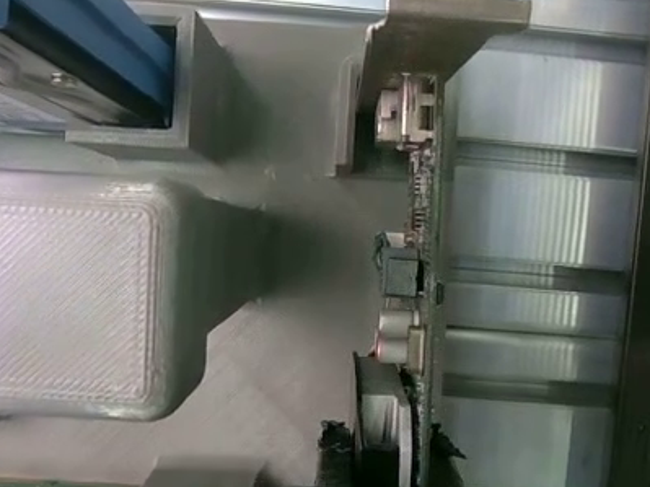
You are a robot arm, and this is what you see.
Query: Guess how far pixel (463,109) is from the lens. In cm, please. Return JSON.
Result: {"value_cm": 21.7}
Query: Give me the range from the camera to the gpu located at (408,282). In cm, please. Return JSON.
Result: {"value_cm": 14.0}
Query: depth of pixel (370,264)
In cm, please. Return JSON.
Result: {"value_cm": 21.4}
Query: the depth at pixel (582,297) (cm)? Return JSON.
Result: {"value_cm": 21.7}
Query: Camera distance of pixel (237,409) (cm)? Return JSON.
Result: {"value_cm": 21.6}
